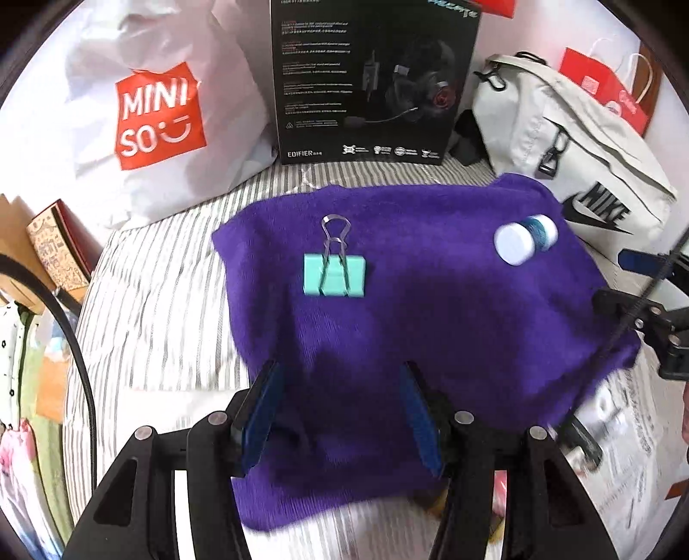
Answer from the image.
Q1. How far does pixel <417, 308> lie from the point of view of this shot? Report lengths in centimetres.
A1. It's roughly 18.4 cm from the lens.

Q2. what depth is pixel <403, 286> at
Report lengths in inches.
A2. Around 7.6 in.

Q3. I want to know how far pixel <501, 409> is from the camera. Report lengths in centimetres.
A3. It's roughly 14.5 cm from the lens.

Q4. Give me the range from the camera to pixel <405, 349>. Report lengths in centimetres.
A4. 16.8 cm.

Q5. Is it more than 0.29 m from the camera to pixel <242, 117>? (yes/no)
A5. No.

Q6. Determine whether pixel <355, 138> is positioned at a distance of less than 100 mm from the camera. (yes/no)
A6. No.

